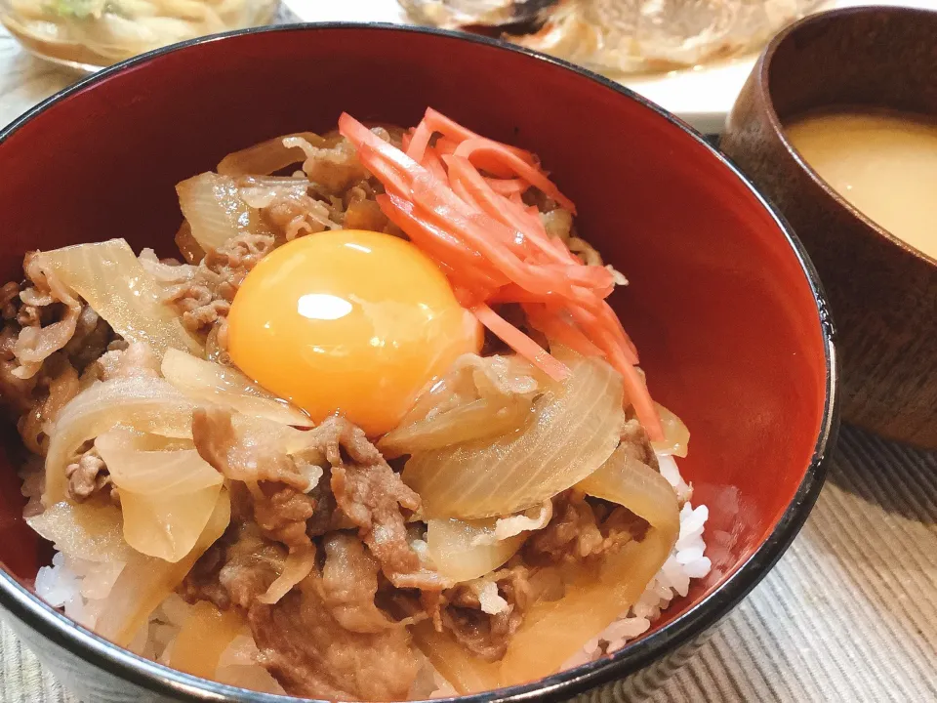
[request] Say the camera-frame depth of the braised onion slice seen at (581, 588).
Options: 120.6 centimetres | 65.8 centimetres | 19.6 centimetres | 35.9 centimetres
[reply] 19.6 centimetres
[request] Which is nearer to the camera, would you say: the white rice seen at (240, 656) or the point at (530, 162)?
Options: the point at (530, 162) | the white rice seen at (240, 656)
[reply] the white rice seen at (240, 656)
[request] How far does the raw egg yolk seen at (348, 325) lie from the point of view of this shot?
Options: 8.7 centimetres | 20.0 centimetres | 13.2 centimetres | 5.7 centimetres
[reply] 20.0 centimetres
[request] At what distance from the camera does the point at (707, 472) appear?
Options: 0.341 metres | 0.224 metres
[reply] 0.224 metres
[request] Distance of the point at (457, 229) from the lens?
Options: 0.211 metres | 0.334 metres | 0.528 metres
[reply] 0.211 metres
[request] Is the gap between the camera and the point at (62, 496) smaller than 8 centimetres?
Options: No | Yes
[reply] No
